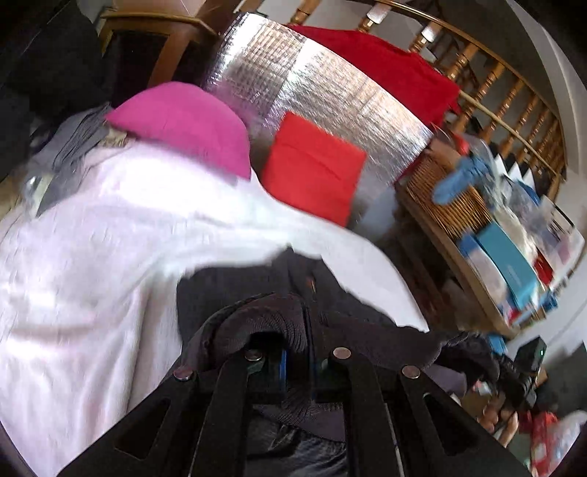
Say the depth of the point at (290, 230).
58.8 centimetres

In this image, which is closer: the point at (214, 116) or the point at (364, 88)?
the point at (214, 116)

Is the separation between the point at (193, 177) and the camera under 21 centimetres?
no

Which of the point at (416, 256) and the point at (244, 314) is at the front, depth-wise?
the point at (244, 314)

Between the point at (290, 230) and the point at (364, 88), how far is it?
70.2 centimetres

Can you tell how far the point at (259, 88) is from the camera?
71.1 centimetres

Now find how far the point at (416, 256) is from the point at (214, 116).
115.2 centimetres

